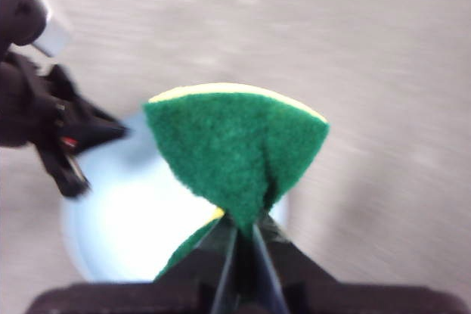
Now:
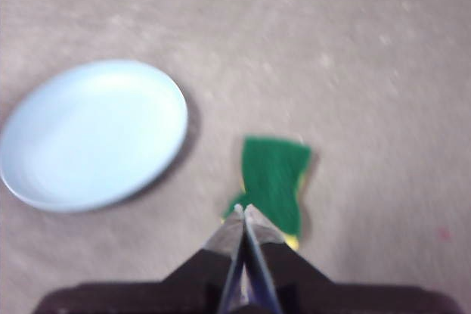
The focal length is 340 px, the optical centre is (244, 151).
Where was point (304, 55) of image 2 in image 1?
[402, 141]
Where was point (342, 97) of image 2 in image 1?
[441, 206]
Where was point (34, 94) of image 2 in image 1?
[117, 141]
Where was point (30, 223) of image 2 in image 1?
hidden
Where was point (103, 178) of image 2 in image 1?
hidden
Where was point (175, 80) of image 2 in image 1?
hidden
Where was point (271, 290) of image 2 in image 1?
on the gripper
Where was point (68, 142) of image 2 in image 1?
[144, 200]
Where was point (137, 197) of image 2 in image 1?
hidden
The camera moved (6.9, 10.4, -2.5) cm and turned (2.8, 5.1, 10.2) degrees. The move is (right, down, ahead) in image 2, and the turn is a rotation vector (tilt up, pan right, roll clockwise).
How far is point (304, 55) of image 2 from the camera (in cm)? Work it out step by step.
In image 1: (402, 141)
Lens distortion: small
With the camera's turn undone = (402, 141) rotated by (-2.8, -5.1, -10.2) degrees = (364, 133)
Parallax in y = 133 - 55 = 78 px
Pixels from centre = 133 - 151 = -18 px
Depth = (focal length * move down - pixels from centre * move ahead) / parallax = (340 * 10.4 - (-18) * (-2.5)) / 78 = (3536 - 45) / 78 = 3491 / 78 = 44.8 cm
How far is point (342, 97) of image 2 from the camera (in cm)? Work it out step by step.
In image 1: (441, 206)
Lens distortion: small
With the camera's turn undone = (441, 206) rotated by (-2.8, -5.1, -10.2) degrees = (411, 188)
Parallax in y = 188 - 97 = 91 px
Pixels from centre = 188 - 151 = 37 px
Depth = (focal length * move down - pixels from centre * move ahead) / parallax = (340 * 10.4 - 37 * (-2.5)) / 91 = (3536 - (-92.5)) / 91 = 3628.5 / 91 = 39.9 cm
